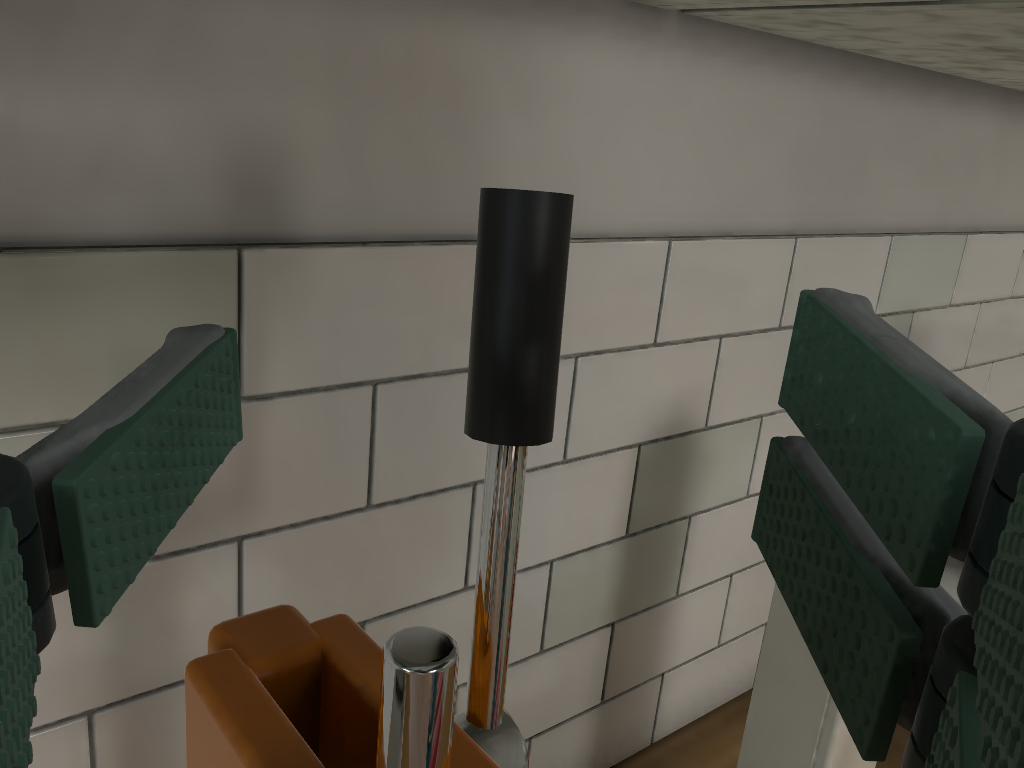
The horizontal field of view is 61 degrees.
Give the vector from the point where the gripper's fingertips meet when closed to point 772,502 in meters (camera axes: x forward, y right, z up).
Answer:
(0.012, 0.058, -0.016)

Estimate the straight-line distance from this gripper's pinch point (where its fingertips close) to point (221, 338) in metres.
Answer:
0.062

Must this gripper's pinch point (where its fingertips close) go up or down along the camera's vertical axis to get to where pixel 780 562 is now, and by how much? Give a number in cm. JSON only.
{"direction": "down", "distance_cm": 2.8}

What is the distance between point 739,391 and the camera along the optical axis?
0.688m

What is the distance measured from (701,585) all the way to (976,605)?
0.641m

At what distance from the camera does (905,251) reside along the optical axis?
0.792 m

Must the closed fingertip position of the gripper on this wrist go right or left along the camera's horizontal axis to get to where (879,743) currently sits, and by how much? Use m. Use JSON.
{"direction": "right", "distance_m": 0.060}

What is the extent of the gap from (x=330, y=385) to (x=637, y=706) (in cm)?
43.9

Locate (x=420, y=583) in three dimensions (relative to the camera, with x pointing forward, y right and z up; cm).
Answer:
(53.0, -5.6, -12.3)

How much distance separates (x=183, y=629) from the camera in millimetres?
436

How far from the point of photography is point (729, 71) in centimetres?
58.6

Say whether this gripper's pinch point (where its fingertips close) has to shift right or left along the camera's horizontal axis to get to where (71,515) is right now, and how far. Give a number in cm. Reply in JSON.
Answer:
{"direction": "left", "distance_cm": 6.2}

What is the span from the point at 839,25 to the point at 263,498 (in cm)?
43.6

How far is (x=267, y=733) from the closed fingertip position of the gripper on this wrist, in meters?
0.121

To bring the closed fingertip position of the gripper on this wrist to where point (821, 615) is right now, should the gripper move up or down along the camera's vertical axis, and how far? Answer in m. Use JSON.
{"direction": "down", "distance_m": 0.033}

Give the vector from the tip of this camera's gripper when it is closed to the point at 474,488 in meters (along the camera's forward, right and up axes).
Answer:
(0.362, -0.022, -0.055)

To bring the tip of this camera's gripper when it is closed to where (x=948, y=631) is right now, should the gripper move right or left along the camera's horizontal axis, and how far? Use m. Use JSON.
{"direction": "right", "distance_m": 0.067}

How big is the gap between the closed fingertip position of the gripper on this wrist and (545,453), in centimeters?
39.3

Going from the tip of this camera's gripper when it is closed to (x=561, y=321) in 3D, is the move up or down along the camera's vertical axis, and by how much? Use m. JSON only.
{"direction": "up", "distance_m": 0.027}

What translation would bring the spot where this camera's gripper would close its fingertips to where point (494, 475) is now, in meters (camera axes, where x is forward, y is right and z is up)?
(0.070, -0.004, -0.016)
